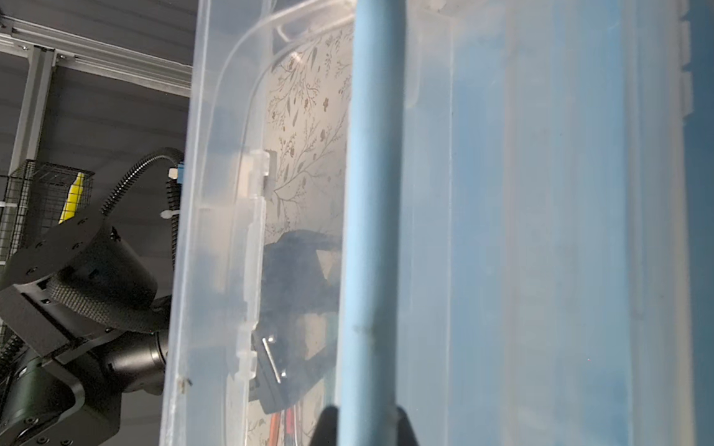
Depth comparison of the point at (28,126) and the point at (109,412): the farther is the point at (28,126).
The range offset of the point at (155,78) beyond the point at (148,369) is 55 centimeters.
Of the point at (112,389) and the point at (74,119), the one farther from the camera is the point at (74,119).
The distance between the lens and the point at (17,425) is 27 centimeters.
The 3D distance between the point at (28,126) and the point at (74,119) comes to 7 centimeters.
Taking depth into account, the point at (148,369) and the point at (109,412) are 4 centimeters apart.
